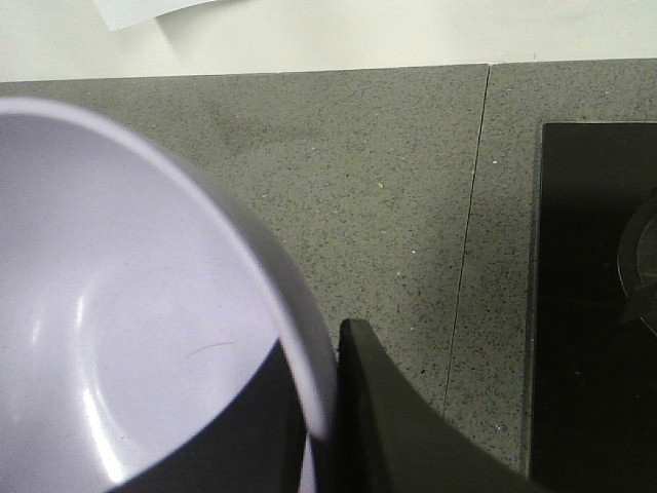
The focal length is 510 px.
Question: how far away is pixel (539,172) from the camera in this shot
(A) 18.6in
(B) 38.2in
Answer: A

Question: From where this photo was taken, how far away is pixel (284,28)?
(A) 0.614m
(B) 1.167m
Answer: A

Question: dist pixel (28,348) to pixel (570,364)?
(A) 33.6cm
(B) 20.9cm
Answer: A

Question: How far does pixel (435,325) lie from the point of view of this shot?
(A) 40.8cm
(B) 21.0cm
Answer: A

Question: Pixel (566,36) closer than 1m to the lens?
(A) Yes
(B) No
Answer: A

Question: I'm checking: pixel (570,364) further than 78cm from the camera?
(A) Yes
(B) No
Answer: B

